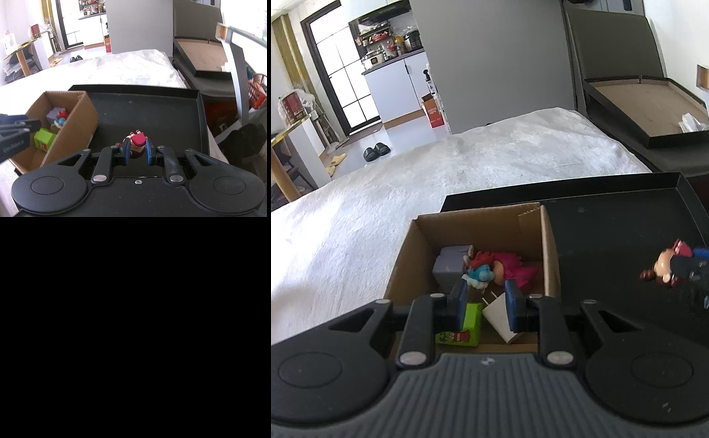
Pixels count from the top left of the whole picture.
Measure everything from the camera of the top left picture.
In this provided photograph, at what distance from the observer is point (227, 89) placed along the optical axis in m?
0.41

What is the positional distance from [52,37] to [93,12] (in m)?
1.14

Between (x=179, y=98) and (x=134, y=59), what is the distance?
0.34m

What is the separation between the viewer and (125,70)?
0.53 m

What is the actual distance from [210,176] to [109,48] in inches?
90.28

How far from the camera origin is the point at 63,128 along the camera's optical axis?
0.18 metres

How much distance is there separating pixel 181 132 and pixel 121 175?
157 mm

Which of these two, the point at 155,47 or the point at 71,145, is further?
the point at 155,47

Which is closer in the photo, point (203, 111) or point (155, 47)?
point (203, 111)

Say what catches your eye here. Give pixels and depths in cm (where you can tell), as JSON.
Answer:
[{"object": "grey post", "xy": [238, 81], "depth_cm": 26.9}, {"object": "red basket", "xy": [259, 94]}, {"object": "black tray", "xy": [152, 115], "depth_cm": 31.5}]

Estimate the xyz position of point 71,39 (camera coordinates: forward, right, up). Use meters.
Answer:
(2.670, -1.582, 1.737)

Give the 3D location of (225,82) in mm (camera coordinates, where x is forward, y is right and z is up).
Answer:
(437, 381, 109)

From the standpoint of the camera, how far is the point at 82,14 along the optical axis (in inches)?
77.79

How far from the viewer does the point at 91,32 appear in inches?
89.28

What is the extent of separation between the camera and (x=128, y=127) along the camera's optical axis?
0.30 m

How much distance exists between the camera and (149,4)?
1131 millimetres

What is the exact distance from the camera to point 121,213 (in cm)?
3.6
